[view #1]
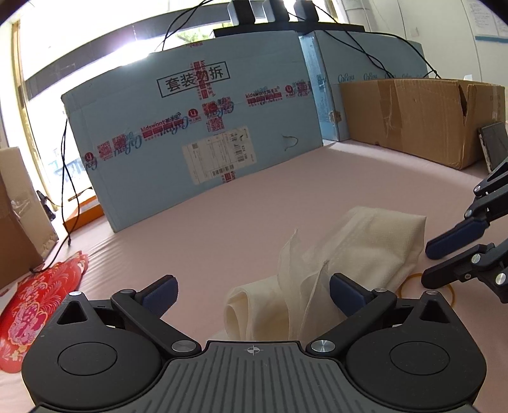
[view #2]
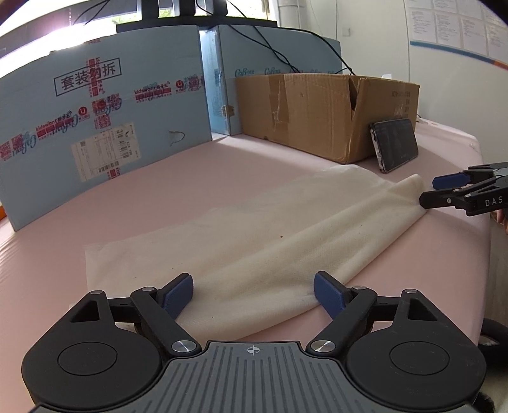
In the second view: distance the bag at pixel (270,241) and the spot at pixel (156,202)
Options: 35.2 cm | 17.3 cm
17.3 cm
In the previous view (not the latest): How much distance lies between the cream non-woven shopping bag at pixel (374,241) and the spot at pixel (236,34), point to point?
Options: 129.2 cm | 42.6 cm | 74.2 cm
42.6 cm
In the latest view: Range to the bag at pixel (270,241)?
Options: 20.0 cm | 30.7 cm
20.0 cm
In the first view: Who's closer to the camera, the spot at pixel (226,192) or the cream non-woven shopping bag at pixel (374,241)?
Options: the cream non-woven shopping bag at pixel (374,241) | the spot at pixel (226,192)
the cream non-woven shopping bag at pixel (374,241)
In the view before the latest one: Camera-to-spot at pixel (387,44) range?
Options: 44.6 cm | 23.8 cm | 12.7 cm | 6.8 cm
44.6 cm
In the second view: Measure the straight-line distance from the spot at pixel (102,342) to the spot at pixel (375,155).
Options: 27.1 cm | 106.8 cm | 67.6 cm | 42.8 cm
42.8 cm
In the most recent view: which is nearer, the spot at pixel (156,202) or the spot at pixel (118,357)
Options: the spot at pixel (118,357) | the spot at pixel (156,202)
the spot at pixel (118,357)
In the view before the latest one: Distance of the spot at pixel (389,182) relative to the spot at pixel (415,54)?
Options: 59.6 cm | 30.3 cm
59.6 cm
